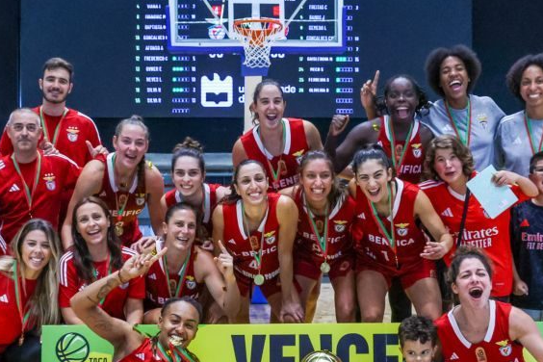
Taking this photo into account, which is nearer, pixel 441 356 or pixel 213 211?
pixel 441 356

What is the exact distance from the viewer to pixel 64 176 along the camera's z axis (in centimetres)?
427

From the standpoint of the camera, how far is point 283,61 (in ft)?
31.0

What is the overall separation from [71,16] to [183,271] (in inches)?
256

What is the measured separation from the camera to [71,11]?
9.37 meters

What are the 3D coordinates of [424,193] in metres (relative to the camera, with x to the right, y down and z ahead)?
(0.80, 0.07, 3.92)

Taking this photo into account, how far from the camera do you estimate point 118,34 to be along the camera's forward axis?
30.7 ft

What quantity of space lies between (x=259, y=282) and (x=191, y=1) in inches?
234

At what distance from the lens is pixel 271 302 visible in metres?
4.24

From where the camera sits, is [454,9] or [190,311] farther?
[454,9]

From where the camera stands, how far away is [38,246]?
11.1 feet

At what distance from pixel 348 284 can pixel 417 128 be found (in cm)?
102

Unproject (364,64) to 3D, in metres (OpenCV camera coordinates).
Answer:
(1.18, -1.48, 9.54)

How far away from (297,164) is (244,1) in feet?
13.7

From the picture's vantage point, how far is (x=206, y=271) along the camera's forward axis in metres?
3.71

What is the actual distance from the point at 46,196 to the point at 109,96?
211 inches

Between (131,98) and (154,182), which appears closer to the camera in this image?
(154,182)

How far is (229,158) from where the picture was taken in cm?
1004

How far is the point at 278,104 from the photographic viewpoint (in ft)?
14.5

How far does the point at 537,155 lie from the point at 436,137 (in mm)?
547

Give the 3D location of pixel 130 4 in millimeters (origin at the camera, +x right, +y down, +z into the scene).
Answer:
(-1813, -2267, 9418)

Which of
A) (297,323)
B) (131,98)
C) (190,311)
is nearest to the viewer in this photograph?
(190,311)

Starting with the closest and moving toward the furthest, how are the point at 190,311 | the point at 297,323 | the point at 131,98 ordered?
1. the point at 190,311
2. the point at 297,323
3. the point at 131,98
